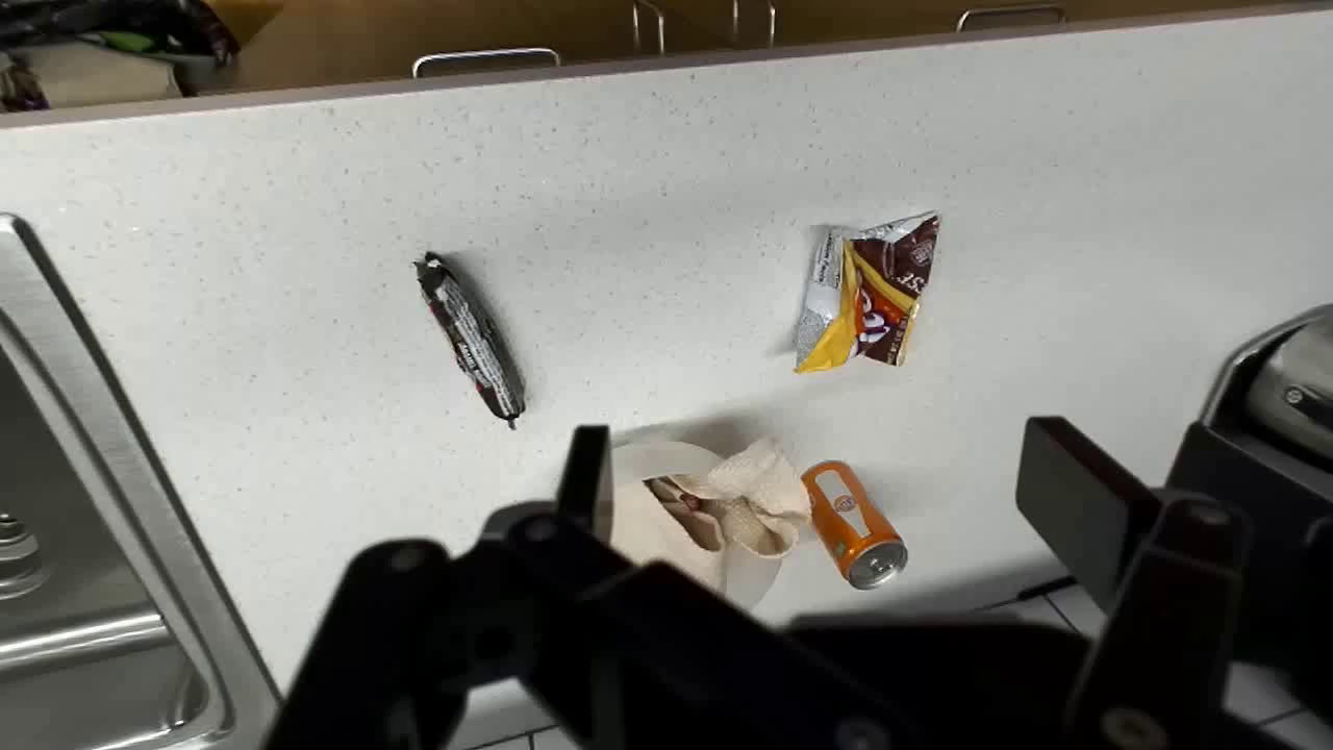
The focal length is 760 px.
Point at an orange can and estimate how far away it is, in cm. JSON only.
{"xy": [862, 543], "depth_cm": 60.2}
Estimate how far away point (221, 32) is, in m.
0.767
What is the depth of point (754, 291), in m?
0.564
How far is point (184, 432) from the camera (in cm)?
49.9
